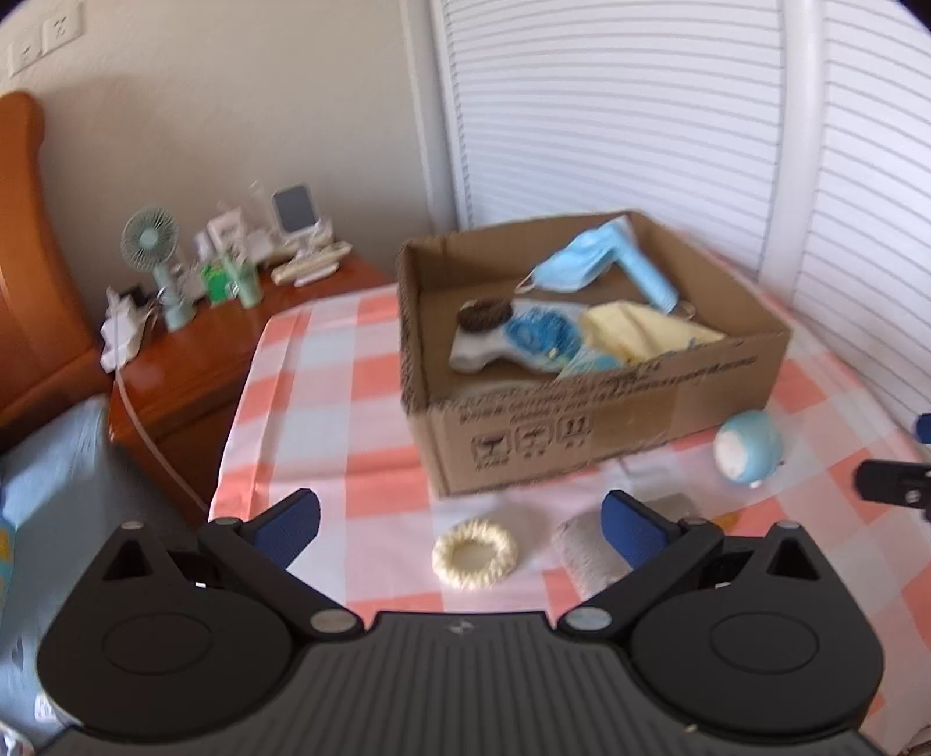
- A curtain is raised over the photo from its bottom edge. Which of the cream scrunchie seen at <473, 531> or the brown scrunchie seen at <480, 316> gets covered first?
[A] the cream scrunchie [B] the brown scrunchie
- A
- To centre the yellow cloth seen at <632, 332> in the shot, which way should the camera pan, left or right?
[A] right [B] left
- A
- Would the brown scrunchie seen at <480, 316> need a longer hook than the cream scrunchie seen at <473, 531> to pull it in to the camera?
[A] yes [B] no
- A
